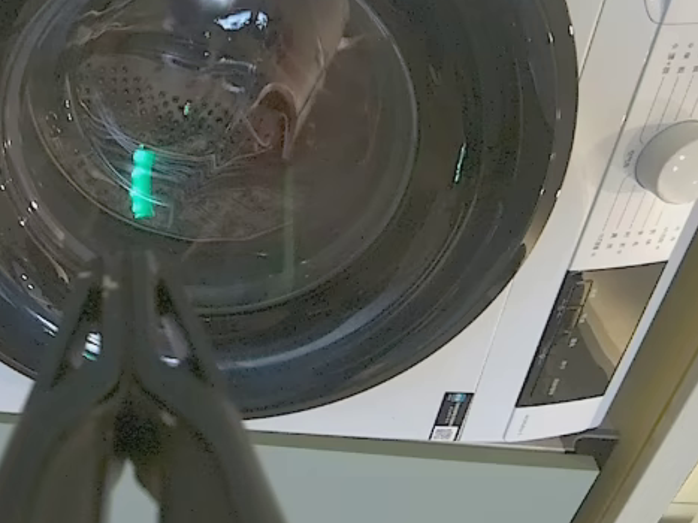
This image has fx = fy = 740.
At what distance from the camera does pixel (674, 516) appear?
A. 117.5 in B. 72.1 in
B

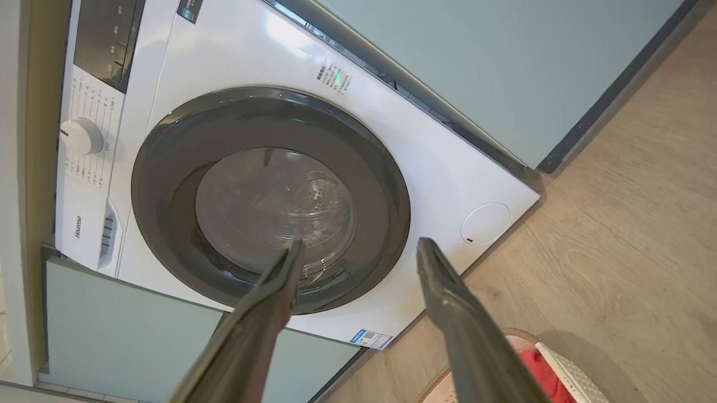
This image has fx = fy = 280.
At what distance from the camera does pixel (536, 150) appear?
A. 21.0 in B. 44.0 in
A

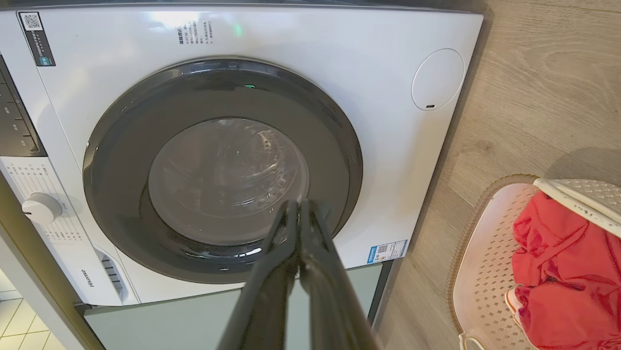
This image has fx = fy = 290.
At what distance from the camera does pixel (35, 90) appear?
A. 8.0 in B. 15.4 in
B

